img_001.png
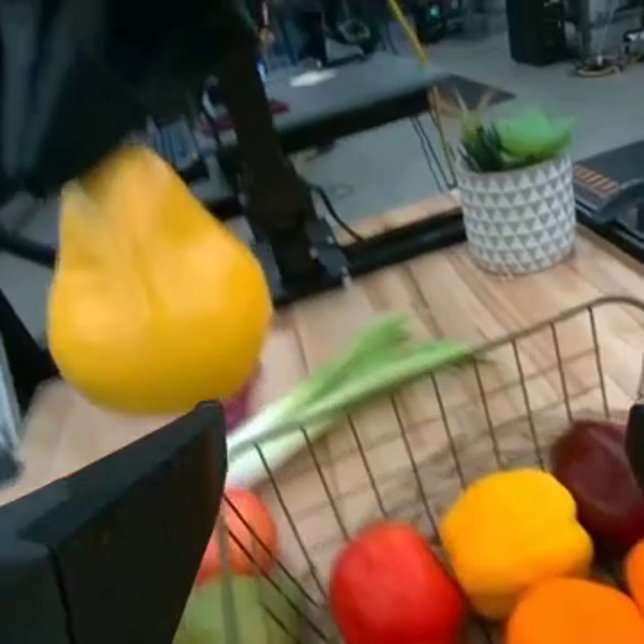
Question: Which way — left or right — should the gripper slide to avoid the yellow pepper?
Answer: left

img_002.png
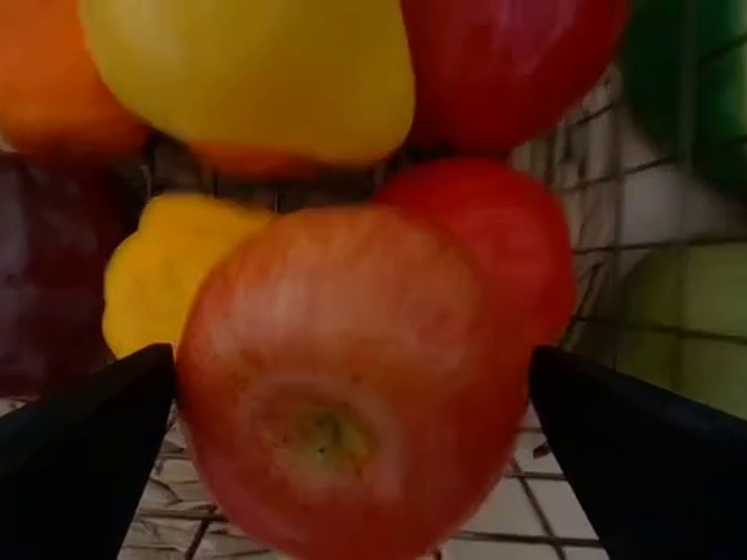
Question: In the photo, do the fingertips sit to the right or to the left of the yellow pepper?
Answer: right

